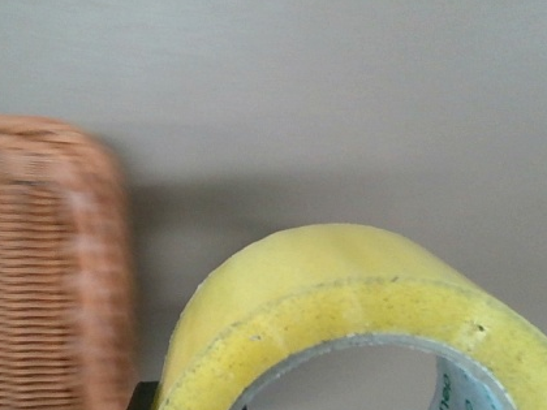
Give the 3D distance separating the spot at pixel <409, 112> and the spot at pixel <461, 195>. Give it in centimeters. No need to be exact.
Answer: It comes to 6 cm.
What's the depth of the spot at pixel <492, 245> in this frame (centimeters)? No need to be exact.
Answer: That's 33 cm.
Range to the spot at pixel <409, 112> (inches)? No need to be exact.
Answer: I'd say 12 in.
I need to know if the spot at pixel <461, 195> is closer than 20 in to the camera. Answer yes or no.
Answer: yes
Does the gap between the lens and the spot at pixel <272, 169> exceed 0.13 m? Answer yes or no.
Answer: yes
